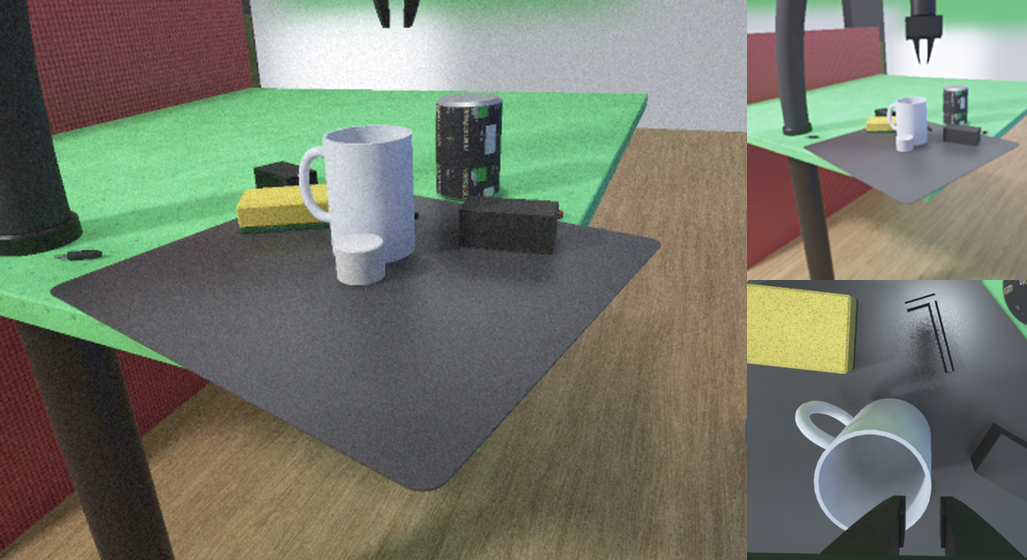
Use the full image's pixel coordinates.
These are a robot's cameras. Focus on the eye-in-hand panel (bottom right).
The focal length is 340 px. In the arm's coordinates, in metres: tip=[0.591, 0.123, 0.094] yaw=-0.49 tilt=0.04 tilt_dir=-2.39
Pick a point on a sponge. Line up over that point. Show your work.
Sponge: pixel (793, 327)
Where the gripper would land: (927, 409)
Gap right in the image ~ -0.109 m
Gap up in the image ~ 0.073 m
Image right, in the arm's axes = (cos(yaw), sin(yaw)) = (cos(-0.49), sin(-0.49)) = (0.882, -0.471)
Image up, in the arm's axes = (-sin(yaw), cos(yaw)) = (0.471, 0.882)
Move = gap right * image right + gap up * image up = -0.109 * (0.882, -0.471) + 0.073 * (0.471, 0.882) = (-0.062, 0.116) m
New position = tip + move = (0.591, 0.123) + (-0.062, 0.116) = (0.529, 0.239) m
Length of the move = sqrt((-0.062)**2 + 0.116**2) = 0.132 m
Already lined up (within 0.02 m)? 0.132 >= 0.02, so no
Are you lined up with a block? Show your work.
Block: pixel (1024, 470)
Where the gripper would land: (927, 409)
Gap right in the image ~ 0.086 m
Gap up in the image ~ -0.044 m
Image right, in the arm's axes = (cos(yaw), sin(yaw)) = (cos(-0.49), sin(-0.49)) = (0.882, -0.471)
Image up, in the arm's axes = (-sin(yaw), cos(yaw)) = (0.471, 0.882)
Move = gap right * image right + gap up * image up = 0.086 * (0.882, -0.471) + (-0.044) * (0.471, 0.882) = (0.055, -0.079) m
New position = tip + move = (0.591, 0.123) + (0.055, -0.079) = (0.646, 0.044) m
Length of the move = sqrt(0.055**2 + (-0.079)**2) = 0.096 m
Lined up (within 0.02 m)? 0.096 >= 0.02, so no
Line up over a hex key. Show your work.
Hex key: pixel (936, 325)
Where the gripper would land: (927, 409)
Gap right in the image ~ 0.007 m
Gap up in the image ~ 0.078 m
Image right, in the arm's axes = (cos(yaw), sin(yaw)) = (cos(-0.49), sin(-0.49)) = (0.882, -0.471)
Image up, in the arm's axes = (-sin(yaw), cos(yaw)) = (0.471, 0.882)
Move = gap right * image right + gap up * image up = 0.007 * (0.882, -0.471) + 0.078 * (0.471, 0.882) = (0.043, 0.065) m
New position = tip + move = (0.591, 0.123) + (0.043, 0.065) = (0.634, 0.188) m
Length of the move = sqrt(0.043**2 + 0.065**2) = 0.078 m
Already lined up (within 0.02 m)? 0.078 >= 0.02, so no
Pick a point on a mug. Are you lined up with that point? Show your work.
Mug: pixel (871, 459)
Where the gripper would land: (927, 409)
Gap right in the image ~ -0.053 m
Gap up in the image ~ -0.049 m
Image right, in the arm's axes = (cos(yaw), sin(yaw)) = (cos(-0.49), sin(-0.49)) = (0.882, -0.471)
Image up, in the arm's axes = (-sin(yaw), cos(yaw)) = (0.471, 0.882)
Move = gap right * image right + gap up * image up = -0.053 * (0.882, -0.471) + (-0.049) * (0.471, 0.882) = (-0.070, -0.018) m
New position = tip + move = (0.591, 0.123) + (-0.070, -0.018) = (0.521, 0.105) m
Length of the move = sqrt((-0.070)**2 + (-0.018)**2) = 0.072 m
Lined up (within 0.02 m)? 0.072 >= 0.02, so no
